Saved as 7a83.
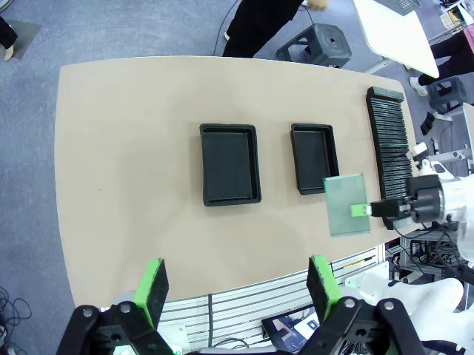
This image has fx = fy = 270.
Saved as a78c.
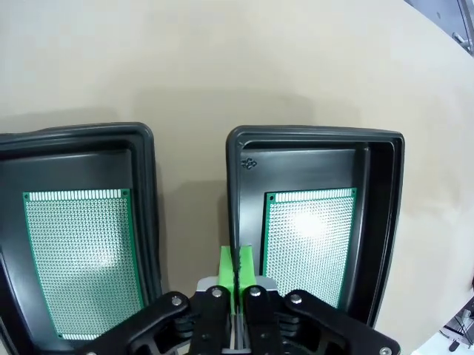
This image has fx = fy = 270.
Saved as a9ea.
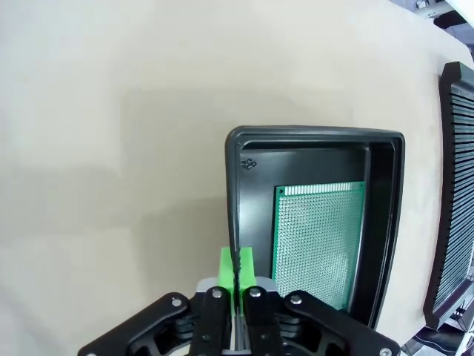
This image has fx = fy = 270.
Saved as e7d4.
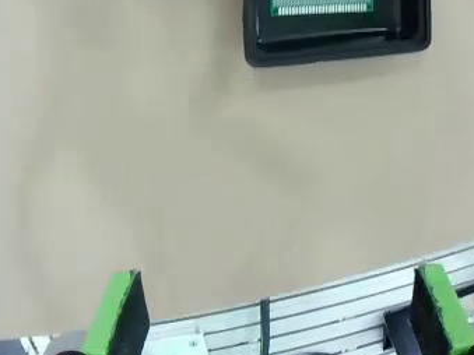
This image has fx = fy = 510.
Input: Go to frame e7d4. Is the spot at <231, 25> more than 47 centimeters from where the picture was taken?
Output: no
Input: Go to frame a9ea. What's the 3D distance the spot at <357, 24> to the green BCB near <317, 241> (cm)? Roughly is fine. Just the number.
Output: 24
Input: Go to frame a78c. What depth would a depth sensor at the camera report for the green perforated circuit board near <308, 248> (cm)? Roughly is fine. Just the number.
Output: 17
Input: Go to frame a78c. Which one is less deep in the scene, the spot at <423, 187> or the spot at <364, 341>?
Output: spot at <364, 341>
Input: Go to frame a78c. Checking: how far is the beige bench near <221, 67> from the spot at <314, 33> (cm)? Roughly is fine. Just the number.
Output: 10
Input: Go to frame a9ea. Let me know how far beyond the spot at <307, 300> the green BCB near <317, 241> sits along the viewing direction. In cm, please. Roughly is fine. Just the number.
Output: 8
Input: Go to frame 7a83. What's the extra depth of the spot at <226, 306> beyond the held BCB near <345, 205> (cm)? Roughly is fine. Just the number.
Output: 25
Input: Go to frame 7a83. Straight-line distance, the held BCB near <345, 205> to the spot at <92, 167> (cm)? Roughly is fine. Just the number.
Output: 55
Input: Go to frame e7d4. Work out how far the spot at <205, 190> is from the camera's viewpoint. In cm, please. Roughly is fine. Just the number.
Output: 39
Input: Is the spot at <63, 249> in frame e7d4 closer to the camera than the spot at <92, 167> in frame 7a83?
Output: yes
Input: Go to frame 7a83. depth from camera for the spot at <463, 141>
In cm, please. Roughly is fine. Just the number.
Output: 259
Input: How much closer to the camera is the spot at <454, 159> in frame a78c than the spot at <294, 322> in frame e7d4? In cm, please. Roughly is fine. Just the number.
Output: 31
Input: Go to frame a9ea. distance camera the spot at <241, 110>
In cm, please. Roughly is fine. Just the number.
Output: 21
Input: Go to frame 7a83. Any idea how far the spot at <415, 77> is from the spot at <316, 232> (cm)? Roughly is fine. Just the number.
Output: 263
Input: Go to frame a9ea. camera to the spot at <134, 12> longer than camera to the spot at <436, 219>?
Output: no
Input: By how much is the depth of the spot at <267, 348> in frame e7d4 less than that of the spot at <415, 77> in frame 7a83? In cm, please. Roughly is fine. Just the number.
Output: 168
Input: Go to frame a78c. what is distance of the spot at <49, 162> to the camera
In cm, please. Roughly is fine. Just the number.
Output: 15
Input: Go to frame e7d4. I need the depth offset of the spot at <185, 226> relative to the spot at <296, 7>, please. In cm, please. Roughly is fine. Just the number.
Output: 6
